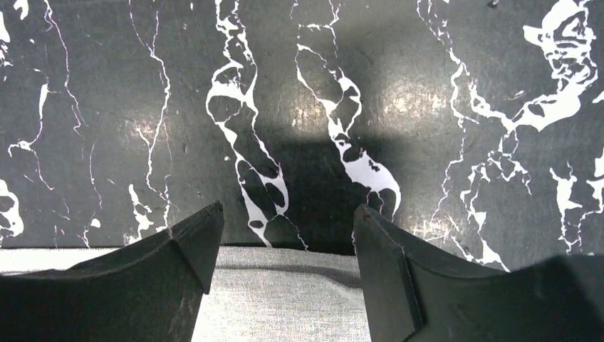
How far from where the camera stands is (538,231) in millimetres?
142

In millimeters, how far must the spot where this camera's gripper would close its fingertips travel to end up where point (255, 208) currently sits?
20

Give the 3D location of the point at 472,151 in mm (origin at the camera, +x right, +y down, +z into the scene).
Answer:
(76, -10, 138)

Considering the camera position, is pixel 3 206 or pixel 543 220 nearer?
pixel 543 220

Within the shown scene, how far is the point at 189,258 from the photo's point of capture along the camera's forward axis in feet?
0.342

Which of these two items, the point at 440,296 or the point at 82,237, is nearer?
the point at 440,296

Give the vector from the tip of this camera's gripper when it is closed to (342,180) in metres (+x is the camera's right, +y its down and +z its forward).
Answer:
(0.027, -0.014, 0.001)

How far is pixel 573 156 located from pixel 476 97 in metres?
0.049

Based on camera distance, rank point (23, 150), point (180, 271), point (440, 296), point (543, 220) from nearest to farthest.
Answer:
point (440, 296), point (180, 271), point (543, 220), point (23, 150)

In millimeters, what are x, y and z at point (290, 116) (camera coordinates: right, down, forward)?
(-6, -27, 147)

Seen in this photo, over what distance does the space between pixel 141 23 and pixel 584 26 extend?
19.1cm

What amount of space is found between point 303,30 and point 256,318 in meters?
0.154

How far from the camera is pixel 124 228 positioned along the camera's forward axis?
0.175 metres

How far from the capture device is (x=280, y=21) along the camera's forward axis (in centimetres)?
13.7

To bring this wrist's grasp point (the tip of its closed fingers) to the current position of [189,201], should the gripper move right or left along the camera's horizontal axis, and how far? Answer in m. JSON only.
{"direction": "left", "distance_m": 0.053}

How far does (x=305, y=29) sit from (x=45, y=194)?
0.174m

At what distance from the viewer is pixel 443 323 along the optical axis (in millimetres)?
60

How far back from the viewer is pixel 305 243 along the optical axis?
16.1 cm

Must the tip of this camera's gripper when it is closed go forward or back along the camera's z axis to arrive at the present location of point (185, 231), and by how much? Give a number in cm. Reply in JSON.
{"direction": "back", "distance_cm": 4.5}

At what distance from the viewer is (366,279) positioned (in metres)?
0.124

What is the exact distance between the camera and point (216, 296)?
177 millimetres

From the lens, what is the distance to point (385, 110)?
0.139 m

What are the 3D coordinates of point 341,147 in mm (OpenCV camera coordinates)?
(18, -13, 146)

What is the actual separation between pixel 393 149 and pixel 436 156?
0.065ft

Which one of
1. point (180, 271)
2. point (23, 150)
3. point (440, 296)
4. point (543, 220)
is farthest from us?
point (23, 150)

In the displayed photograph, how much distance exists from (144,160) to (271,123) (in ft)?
0.238

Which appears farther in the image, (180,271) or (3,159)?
(3,159)
